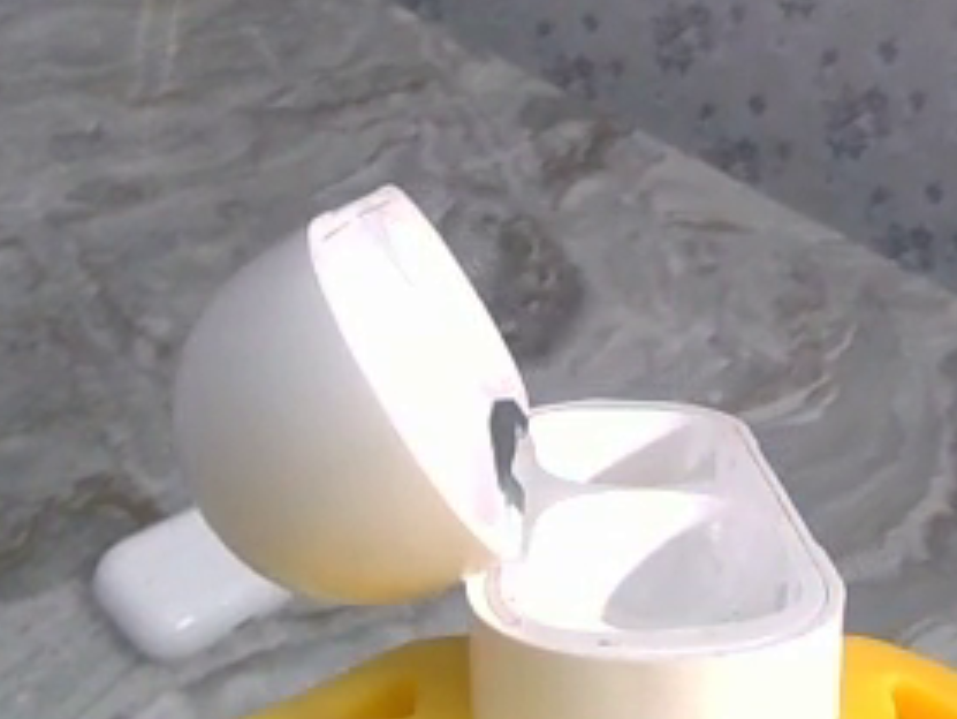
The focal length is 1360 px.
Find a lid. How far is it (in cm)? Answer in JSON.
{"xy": [347, 364], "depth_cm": 6.7}
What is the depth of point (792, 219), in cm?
73.9
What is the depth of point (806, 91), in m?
0.795
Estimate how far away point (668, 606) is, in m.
0.078
